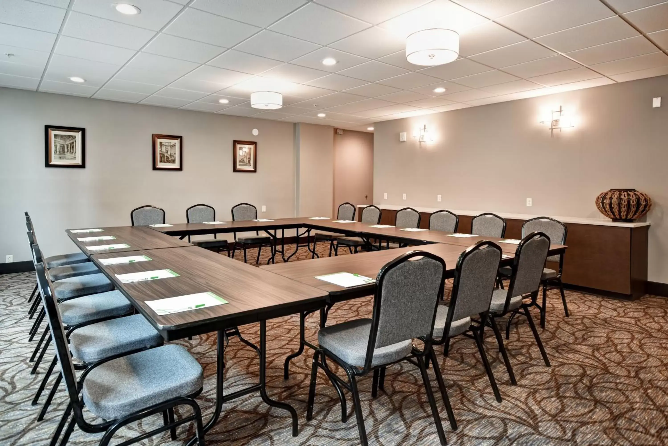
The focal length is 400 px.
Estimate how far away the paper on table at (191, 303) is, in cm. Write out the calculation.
Edges: (151, 308), (222, 298)
True size ≈ 32.0 cm
Size in the image = √((222 - 151)² + (308 - 298)²) = 72 px
Distance from the camera = focal length · true size / size in the image = 400 · 32.0 / 72 = 177.8 cm
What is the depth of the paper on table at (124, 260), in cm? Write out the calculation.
Edges: (101, 262), (149, 257)
True size ≈ 34.5 cm
Size in the image = √((149 - 101)² + (262 - 257)²) = 48 px
Distance from the camera = focal length · true size / size in the image = 400 · 34.5 / 48 = 287.5 cm
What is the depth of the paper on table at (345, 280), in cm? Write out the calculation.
Edges: (318, 275), (371, 283)
True size ≈ 30.3 cm
Size in the image = √((371 - 318)² + (283 - 275)²) = 54 px
Distance from the camera = focal length · true size / size in the image = 400 · 30.3 / 54 = 224.4 cm
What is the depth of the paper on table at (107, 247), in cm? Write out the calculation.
Edges: (87, 249), (128, 245)
True size ≈ 35.5 cm
Size in the image = √((128 - 87)² + (249 - 245)²) = 41 px
Distance from the camera = focal length · true size / size in the image = 400 · 35.5 / 41 = 346.3 cm
